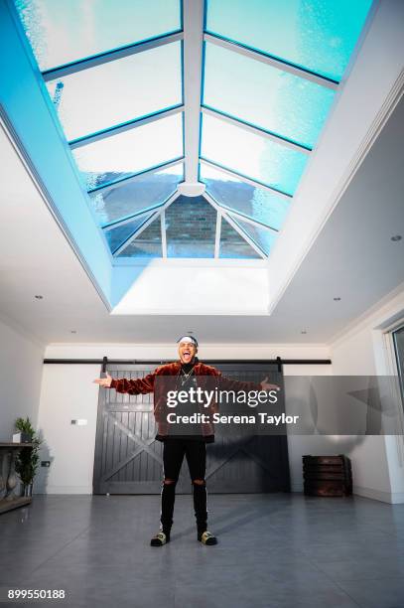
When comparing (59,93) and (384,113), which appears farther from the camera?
(59,93)

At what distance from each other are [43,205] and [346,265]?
3.05 meters

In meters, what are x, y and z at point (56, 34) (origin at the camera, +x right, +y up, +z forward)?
(-1.02, 1.88, 2.98)

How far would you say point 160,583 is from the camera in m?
2.24

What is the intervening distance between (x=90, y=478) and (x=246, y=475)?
8.50 feet

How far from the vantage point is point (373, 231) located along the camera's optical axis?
3.85 meters

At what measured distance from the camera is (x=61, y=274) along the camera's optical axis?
4.80 m

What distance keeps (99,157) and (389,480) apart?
524 cm

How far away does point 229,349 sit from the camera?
7922 mm

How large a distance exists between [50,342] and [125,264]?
2472 mm

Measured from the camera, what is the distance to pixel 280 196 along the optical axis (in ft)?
16.1

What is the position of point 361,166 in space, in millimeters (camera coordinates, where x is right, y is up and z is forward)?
(1116, 960, 2986)

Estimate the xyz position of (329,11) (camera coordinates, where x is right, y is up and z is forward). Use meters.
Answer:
(0.88, 2.03, 2.97)

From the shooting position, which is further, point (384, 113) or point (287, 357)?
point (287, 357)

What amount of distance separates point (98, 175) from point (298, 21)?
2.42 metres

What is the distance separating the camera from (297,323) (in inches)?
261

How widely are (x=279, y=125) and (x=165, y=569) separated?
12.2ft

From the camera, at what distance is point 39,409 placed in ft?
24.2

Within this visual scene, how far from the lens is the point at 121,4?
3.02 meters

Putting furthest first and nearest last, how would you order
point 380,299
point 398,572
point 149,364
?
point 149,364 → point 380,299 → point 398,572

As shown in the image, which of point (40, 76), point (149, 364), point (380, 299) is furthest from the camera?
point (149, 364)

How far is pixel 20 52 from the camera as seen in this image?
2760mm

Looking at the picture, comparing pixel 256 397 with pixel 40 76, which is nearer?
pixel 40 76
